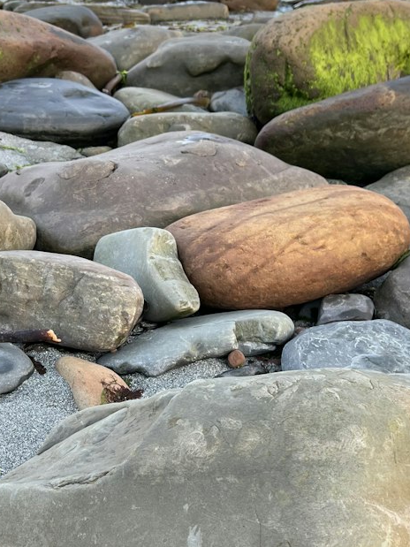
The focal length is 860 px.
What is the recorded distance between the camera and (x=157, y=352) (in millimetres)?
3571

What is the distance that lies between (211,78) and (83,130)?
93.3 inches

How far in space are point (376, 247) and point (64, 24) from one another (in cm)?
918

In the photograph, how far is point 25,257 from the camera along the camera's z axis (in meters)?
3.58

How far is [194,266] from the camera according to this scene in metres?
4.02

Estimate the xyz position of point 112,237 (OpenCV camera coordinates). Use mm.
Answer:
(-447, -172, 4134)

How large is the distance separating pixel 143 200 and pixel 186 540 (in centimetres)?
301

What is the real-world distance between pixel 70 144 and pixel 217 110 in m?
1.64

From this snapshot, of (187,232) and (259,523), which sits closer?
(259,523)

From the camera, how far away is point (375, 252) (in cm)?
422

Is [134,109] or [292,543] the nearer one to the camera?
[292,543]

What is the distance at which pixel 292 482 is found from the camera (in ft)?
5.93

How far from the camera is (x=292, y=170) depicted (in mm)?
5273

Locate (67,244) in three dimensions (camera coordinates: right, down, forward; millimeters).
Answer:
(-712, -150, 4413)

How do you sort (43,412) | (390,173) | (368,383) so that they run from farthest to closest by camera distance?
1. (390,173)
2. (43,412)
3. (368,383)

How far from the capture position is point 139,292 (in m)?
3.59

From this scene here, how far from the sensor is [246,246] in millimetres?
4002

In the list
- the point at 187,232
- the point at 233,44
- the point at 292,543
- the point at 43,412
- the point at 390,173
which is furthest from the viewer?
the point at 233,44

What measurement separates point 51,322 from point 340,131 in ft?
8.58

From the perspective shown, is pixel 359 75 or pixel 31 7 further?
pixel 31 7

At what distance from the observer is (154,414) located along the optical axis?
2129mm

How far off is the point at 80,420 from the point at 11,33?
5.53m

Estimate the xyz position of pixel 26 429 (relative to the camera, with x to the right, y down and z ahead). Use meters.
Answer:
(-0.65, 0.57, 3.04)
